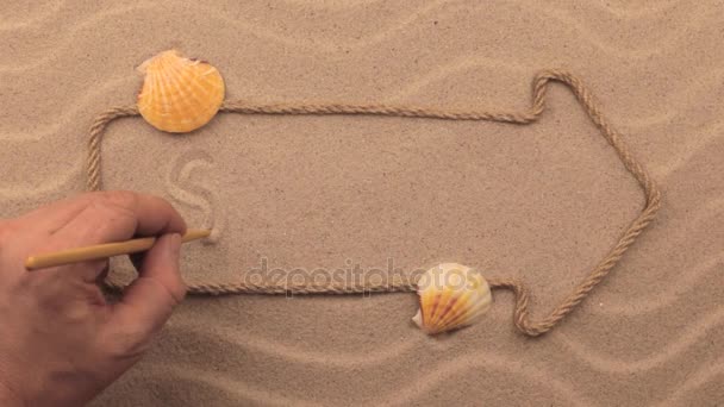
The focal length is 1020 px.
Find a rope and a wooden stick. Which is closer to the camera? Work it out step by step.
Rope: pixel (430, 113), depth ≈ 78.9 cm
Wooden stick: pixel (101, 250), depth ≈ 63.0 cm
Depths: 63.0 < 78.9
Answer: wooden stick
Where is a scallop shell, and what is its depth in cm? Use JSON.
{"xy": [179, 92], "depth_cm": 77.0}
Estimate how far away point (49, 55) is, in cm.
79.0
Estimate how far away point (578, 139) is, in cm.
79.6
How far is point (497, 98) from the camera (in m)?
0.799
